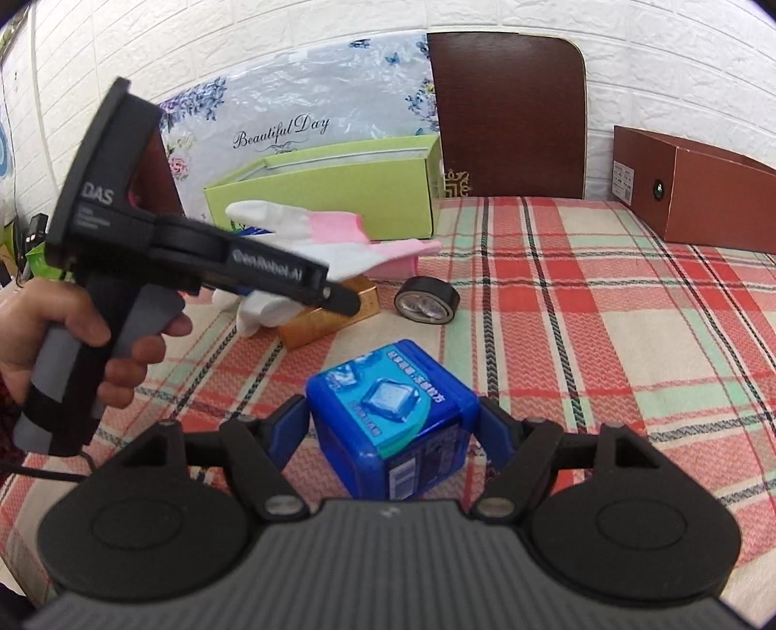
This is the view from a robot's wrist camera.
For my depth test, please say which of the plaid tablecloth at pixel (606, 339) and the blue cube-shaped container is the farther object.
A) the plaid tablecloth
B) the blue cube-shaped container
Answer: A
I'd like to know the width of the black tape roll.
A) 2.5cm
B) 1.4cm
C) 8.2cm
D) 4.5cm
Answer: D
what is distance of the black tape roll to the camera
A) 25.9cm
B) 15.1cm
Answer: A
